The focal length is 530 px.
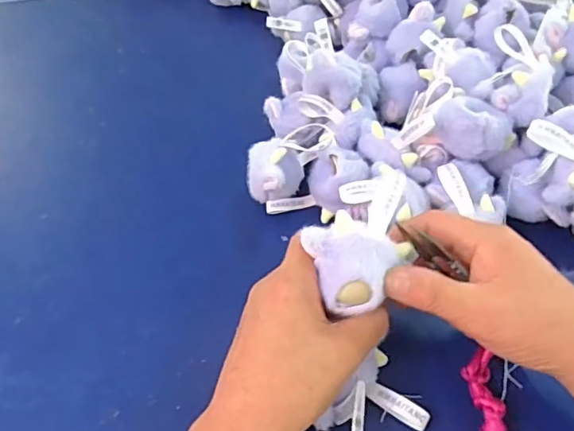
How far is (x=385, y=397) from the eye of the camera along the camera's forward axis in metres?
0.333

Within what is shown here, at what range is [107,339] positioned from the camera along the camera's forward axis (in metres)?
0.382

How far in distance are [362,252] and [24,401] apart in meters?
0.251

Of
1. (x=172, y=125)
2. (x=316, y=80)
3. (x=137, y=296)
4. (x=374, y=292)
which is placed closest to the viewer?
(x=374, y=292)

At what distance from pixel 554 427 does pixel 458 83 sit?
27.1 cm

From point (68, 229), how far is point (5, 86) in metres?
0.241

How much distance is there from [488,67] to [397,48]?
9.6 centimetres

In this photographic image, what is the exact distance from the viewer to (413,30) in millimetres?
488

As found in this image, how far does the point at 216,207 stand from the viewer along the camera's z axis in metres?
0.455

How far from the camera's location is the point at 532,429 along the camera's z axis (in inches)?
12.96

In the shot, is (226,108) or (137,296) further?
(226,108)

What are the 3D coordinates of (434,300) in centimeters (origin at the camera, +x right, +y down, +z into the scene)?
(8.3, 4.8, 29.4)

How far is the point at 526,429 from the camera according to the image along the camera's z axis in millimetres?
330

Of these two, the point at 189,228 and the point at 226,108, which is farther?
the point at 226,108

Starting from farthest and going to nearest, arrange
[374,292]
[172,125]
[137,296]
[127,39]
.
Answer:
[127,39] > [172,125] > [137,296] > [374,292]

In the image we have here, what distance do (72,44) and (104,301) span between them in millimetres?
368

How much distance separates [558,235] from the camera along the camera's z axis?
16.06 inches

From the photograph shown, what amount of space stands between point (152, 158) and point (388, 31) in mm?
259

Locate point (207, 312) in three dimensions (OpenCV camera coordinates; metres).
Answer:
(-0.060, 0.073, 0.394)

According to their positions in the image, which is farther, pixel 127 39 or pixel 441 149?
pixel 127 39

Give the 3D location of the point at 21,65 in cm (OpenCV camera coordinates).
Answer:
(-30.6, -17.3, 60.5)

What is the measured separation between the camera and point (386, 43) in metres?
0.511

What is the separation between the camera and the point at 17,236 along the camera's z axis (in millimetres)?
447
